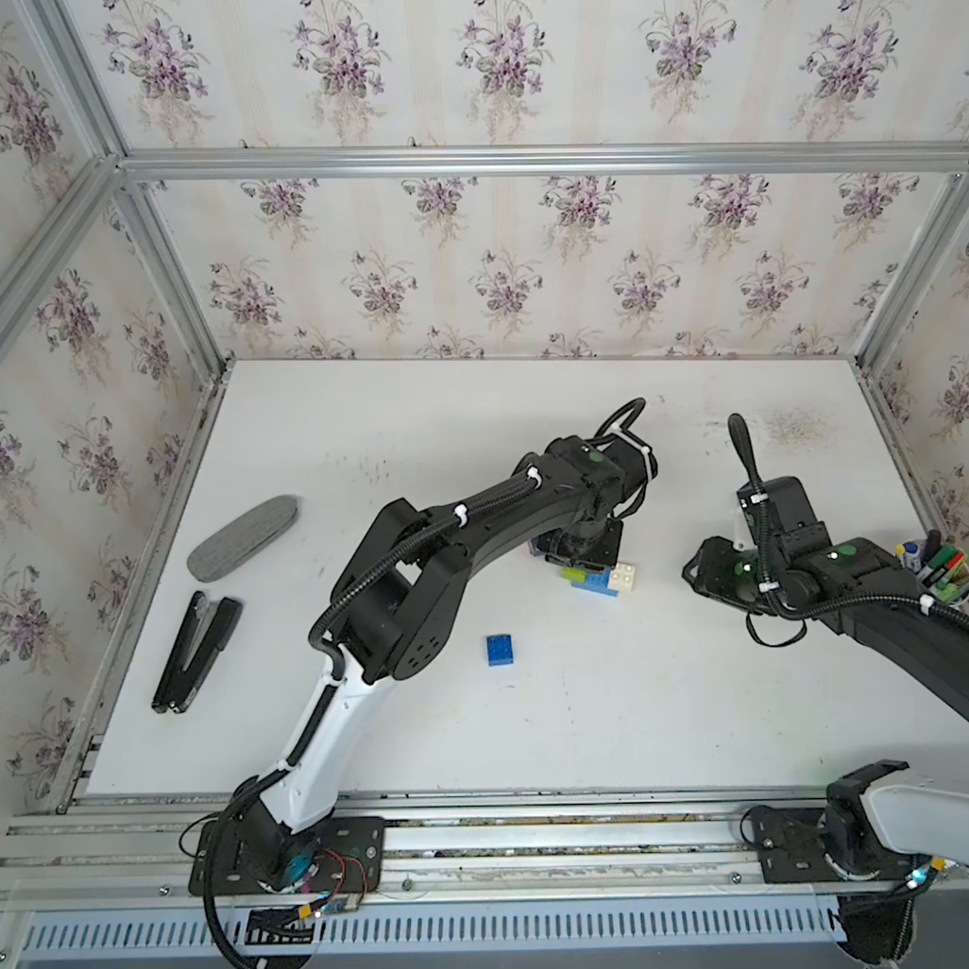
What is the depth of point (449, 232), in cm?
107.9
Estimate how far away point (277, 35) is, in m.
0.856
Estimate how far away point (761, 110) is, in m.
0.945
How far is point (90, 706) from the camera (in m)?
0.883
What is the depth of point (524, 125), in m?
0.960
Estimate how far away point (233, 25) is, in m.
0.844
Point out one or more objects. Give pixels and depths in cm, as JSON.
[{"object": "dark blue square lego brick", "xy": [500, 645], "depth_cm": 87.7}, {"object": "grey fabric pencil case", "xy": [232, 543], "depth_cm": 94.6}, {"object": "white vented cable duct", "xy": [152, 937], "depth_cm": 69.7}, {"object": "black stapler", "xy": [210, 626], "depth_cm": 88.0}, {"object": "aluminium mounting rail", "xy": [437, 835], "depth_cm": 76.5}, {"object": "pink pen holder cup", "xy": [945, 573], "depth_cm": 84.8}]
